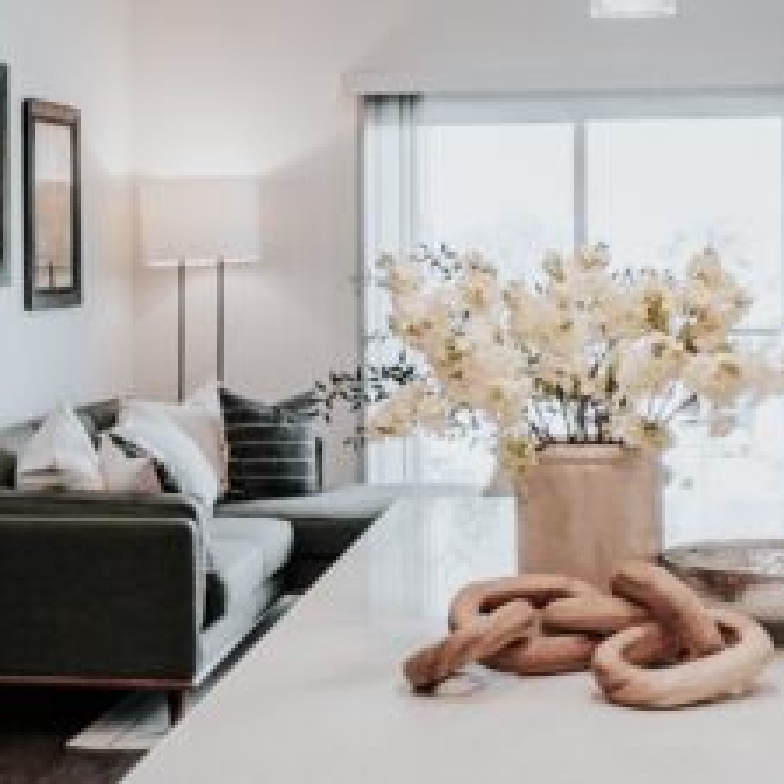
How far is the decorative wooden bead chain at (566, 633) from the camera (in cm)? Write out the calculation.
Edge pixels: (413, 651), (767, 672)
Physical size: about 38.4 cm
Size in the image = sqrt((767 - 413)^2 + (672 - 651)^2) = 355 px
Focal length: about 1890 px
Depth = focal length * physical size / size in the image = 1890 * 38.4 / 355 = 204.4 cm
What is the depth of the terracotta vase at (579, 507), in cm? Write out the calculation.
Edge pixels: (514, 515), (663, 515)
Physical size: about 18.1 cm
Size in the image = 663 - 514 = 149 px
Depth = focal length * physical size / size in the image = 1890 * 18.1 / 149 = 229.6 cm
